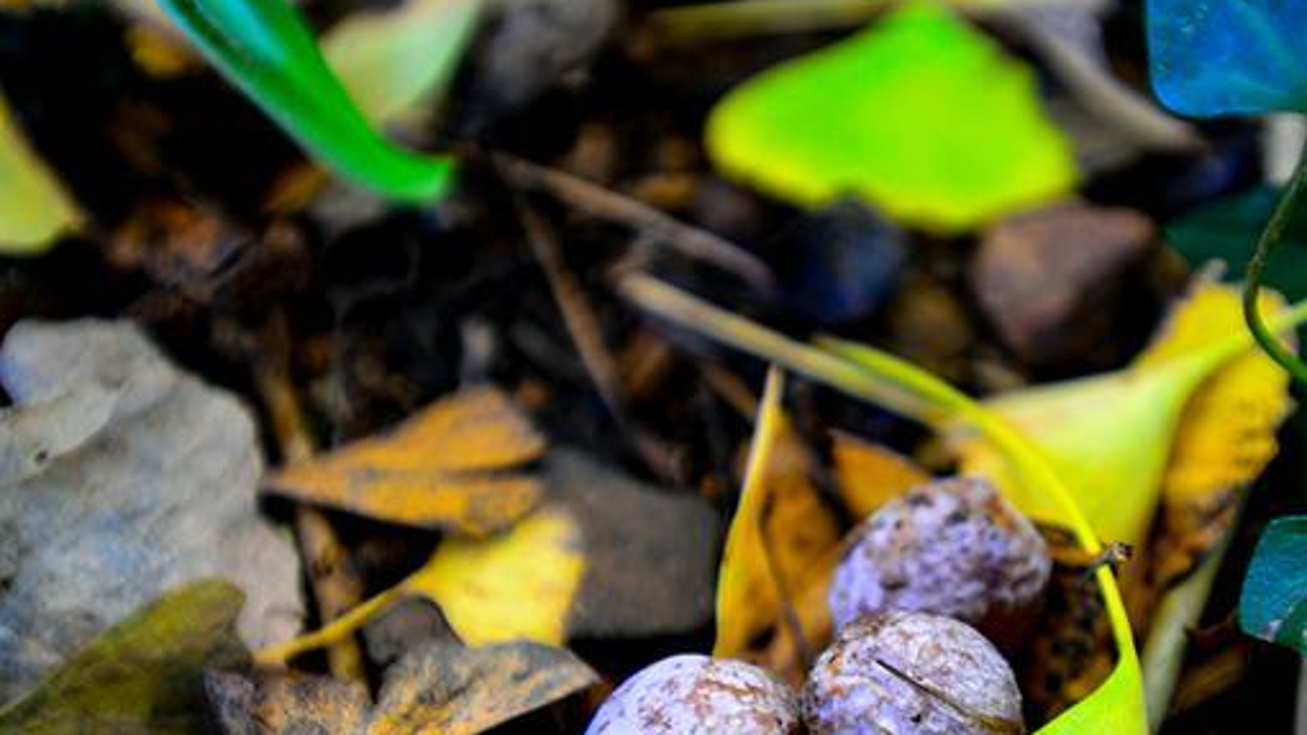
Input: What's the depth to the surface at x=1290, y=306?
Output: Estimated at 26.2 centimetres.
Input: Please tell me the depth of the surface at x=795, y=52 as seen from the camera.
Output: Somewhere near 29.7 centimetres.
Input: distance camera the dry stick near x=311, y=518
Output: Roughly 24.9 centimetres.
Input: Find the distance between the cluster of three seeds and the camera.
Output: 21.3 centimetres, roughly.
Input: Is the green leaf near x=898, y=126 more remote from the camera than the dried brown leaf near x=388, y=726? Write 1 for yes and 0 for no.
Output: 1
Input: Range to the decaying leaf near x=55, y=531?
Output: I'd estimate 23.2 centimetres.
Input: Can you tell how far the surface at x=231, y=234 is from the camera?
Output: It's about 26.8 centimetres away.
